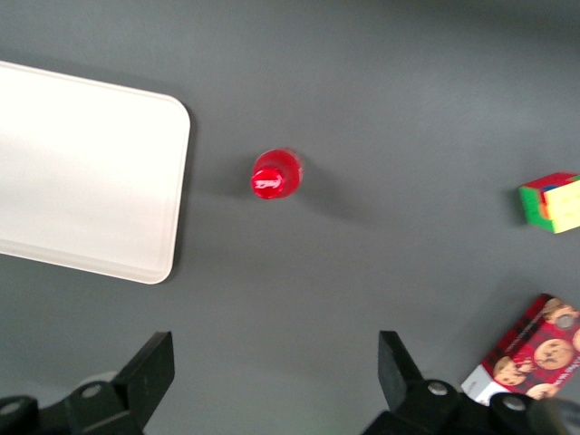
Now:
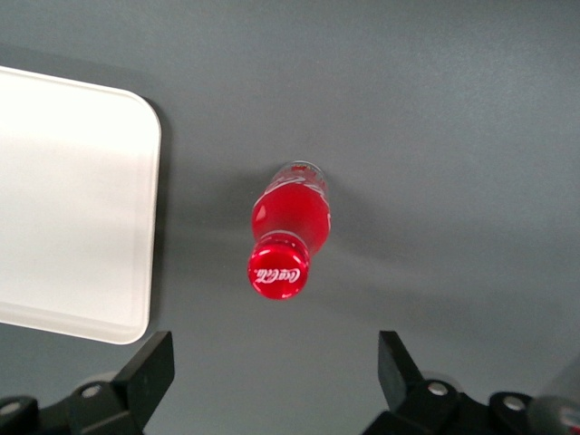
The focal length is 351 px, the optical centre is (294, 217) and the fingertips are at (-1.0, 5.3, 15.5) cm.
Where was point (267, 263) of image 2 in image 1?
[262, 177]
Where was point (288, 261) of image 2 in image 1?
[273, 176]
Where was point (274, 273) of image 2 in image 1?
[265, 182]
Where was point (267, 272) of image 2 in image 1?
[262, 182]
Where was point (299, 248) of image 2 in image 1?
[282, 172]
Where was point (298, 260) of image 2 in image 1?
[279, 176]
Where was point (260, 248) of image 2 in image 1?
[257, 171]
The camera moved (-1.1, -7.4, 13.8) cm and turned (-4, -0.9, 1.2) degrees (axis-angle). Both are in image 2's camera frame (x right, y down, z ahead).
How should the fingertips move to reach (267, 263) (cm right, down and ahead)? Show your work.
Match in image 1: (262, 177)
Lens distortion: small
With the camera's turn undone = (262, 177) rotated by (4, 0.9, -1.2) degrees = (266, 153)
Disparity in y = 153 - 263 = -110 px
Pixels from centre = 153 - 217 = -64 px
Depth = (focal length * move down - pixels from centre * move ahead) / disparity = (351 * (-7.4) - (-64) * 13.8) / (-110) = (-2597.4 - (-883.2)) / (-110) = -1714.2 / (-110) = 15.6 cm
Right of the camera = (x - centre x) * depth / focal length = (267 - 294) * 15.6 / 351 = -1.2 cm
Down from the camera = (y - centre y) * depth / focal length = (263 - 217) * 15.6 / 351 = 2.0 cm
Offset = (right, down, depth) - fingertips = (-1.2, 2.0, 15.6) - (-1.0, 5.3, 15.5) = (-0.2, -3.3, 0.1) cm
Would closing now pinch that exact spot? no
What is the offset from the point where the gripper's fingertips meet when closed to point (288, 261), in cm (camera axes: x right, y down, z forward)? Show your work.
Match in image 1: (273, 176)
Lens distortion: small
With the camera's turn undone = (273, 176) rotated by (4, 0.9, -1.2) degrees = (277, 151)
Disparity in y = 151 - 261 = -110 px
Pixels from centre = 151 - 217 = -66 px
Depth = (focal length * move down - pixels from centre * move ahead) / disparity = (351 * (-7.4) - (-66) * 13.8) / (-110) = (-2597.4 - (-910.8)) / (-110) = -1686.6 / (-110) = 15.3 cm
Right of the camera = (x - centre x) * depth / focal length = (288 - 294) * 15.3 / 351 = -0.3 cm
Down from the camera = (y - centre y) * depth / focal length = (261 - 217) * 15.3 / 351 = 1.9 cm
Offset = (right, down, depth) - fingertips = (-0.3, 1.9, 15.3) - (-1.0, 5.3, 15.5) = (0.7, -3.4, -0.2) cm
Would closing now pinch that exact spot? no
